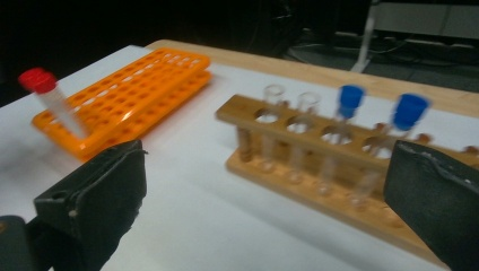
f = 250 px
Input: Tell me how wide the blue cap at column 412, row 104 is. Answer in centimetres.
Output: 1.4 centimetres
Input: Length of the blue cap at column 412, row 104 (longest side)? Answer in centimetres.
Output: 2.2 centimetres
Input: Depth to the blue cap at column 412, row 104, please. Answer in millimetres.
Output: 142 millimetres
